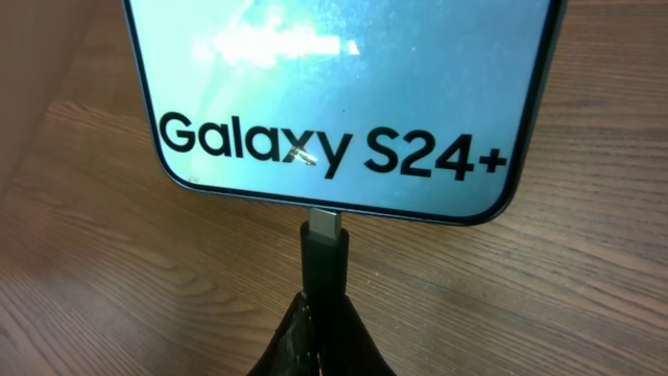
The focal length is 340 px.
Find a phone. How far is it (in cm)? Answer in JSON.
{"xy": [335, 104], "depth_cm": 6.4}
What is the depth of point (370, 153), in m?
0.066
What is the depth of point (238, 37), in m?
0.062
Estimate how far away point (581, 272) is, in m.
0.259
